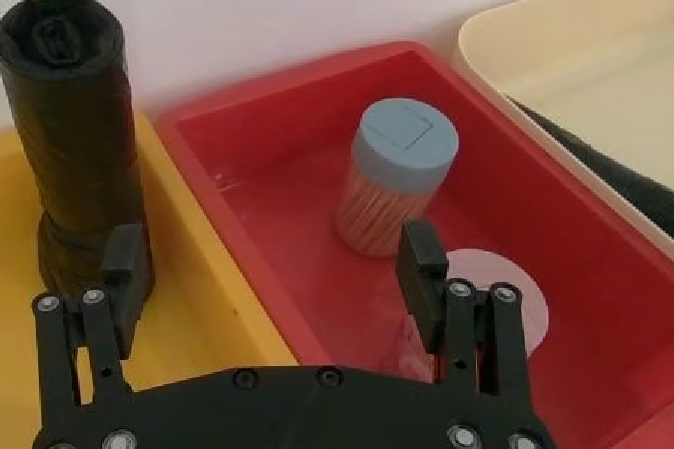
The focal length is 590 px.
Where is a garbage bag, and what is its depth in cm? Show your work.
Location: (71, 149)
Endpoints: (24, 152), (134, 130)
Apparent size = sqrt((134 - 24)**2 + (152 - 130)**2) = 112 px
True size ~ 4.0 cm
Depth = focal length * true size / apparent size = 590 * 4.0 / 112 = 21.1 cm
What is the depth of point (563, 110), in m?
0.456
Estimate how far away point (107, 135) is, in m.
0.207
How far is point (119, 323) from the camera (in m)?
0.150
